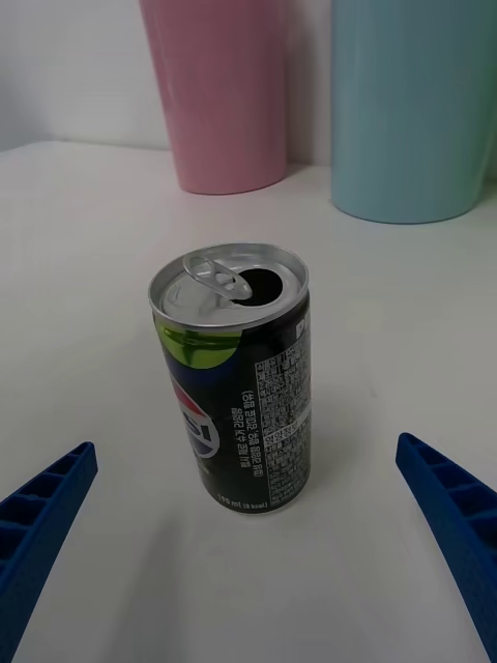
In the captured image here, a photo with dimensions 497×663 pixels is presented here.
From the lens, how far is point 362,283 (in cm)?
31.4

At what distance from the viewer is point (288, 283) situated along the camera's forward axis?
134 millimetres

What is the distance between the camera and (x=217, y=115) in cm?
44.8

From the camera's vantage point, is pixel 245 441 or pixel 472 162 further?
pixel 472 162

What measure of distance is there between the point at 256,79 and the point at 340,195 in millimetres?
160

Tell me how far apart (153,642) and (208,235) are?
1.121 feet

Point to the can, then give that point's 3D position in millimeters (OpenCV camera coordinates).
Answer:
[232,374], at (-4, 12, 124)

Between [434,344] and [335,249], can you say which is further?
[335,249]

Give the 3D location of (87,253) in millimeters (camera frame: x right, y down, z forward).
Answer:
(-158, -82, 410)

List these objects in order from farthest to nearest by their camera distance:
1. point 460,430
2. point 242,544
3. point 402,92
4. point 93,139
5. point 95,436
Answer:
1. point 93,139
2. point 402,92
3. point 95,436
4. point 460,430
5. point 242,544

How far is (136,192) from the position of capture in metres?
0.551

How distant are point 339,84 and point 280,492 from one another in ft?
1.159

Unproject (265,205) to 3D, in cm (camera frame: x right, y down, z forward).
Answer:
(2.4, -14.6, 46.2)

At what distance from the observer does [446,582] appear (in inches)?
5.83

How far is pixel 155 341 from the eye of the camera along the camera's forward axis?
282 millimetres

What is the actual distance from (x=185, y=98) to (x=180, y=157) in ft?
0.232

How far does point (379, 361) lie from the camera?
0.802ft

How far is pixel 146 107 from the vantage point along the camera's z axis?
0.687 metres
